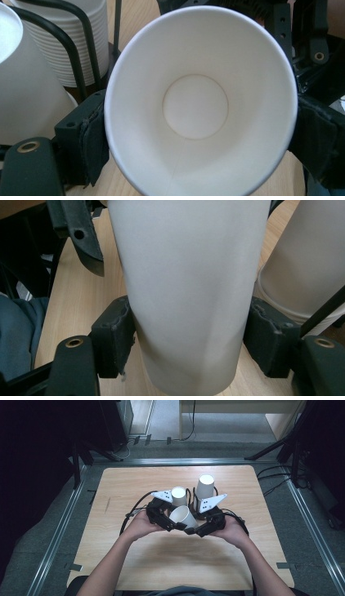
The surface at (3,119) and the cup at (197,104): distance?
1) 202 millimeters
2) 98 millimeters
Answer:
2
The surface at (46,134) and the surface at (30,173): distance?
1) 144 millimeters
2) 84 millimeters
Answer:
2
The surface at (260,63) and the surface at (78,170): distance?
1) 24 millimeters
2) 13 millimeters
3) 44 millimeters
4) 82 millimeters
Answer:
4
The surface at (55,143) and the surface at (323,36): distance?
1) 249 millimeters
2) 427 millimeters
3) 85 millimeters
4) 145 millimeters
Answer:
4
